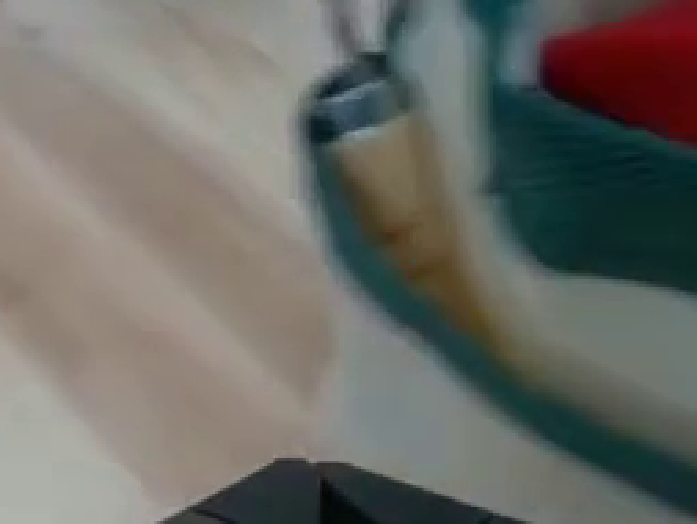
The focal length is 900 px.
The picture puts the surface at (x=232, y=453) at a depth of 21.5 centimetres.
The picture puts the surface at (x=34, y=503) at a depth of 20.1 centimetres.
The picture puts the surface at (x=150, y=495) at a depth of 20.5 centimetres.
